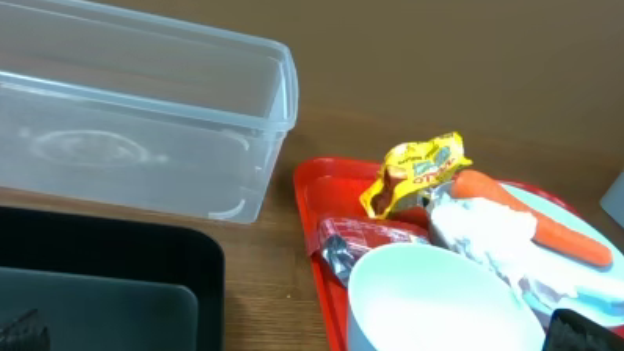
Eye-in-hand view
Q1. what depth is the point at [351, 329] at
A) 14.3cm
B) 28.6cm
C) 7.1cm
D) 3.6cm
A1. B

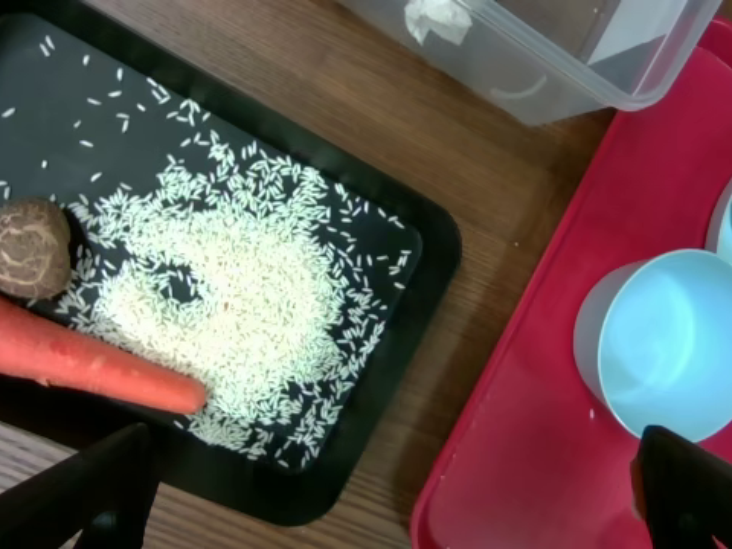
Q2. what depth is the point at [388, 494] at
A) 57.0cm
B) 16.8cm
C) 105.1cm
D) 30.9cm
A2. D

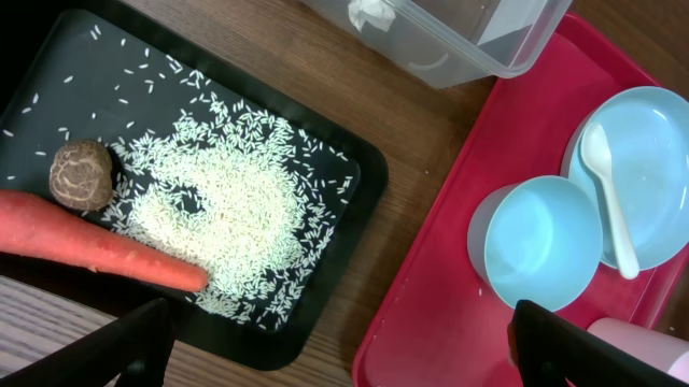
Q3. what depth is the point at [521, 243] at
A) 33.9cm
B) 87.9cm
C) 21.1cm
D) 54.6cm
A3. A

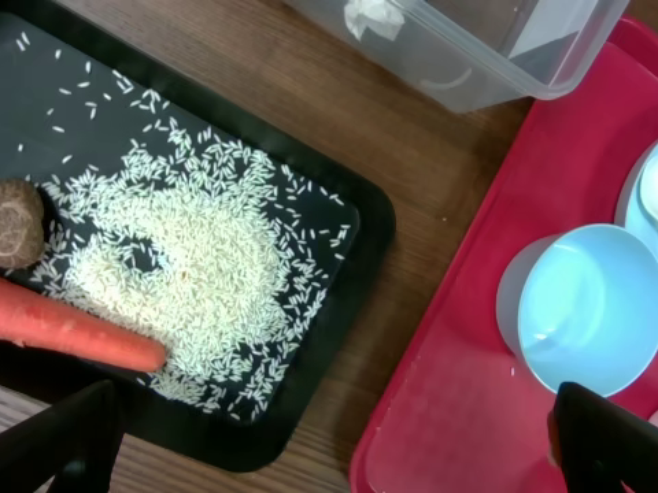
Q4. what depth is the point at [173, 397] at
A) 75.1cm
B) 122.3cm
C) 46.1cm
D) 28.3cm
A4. D

